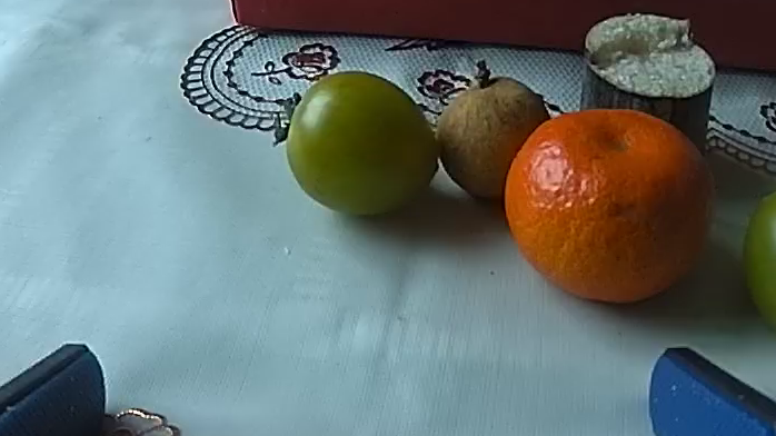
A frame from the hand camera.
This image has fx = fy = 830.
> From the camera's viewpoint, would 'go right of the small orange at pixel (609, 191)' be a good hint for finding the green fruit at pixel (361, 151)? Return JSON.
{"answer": "no"}
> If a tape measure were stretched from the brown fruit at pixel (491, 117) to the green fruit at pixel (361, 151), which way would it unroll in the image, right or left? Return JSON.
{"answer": "left"}
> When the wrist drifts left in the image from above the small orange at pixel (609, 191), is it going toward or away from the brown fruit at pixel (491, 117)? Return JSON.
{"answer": "toward"}
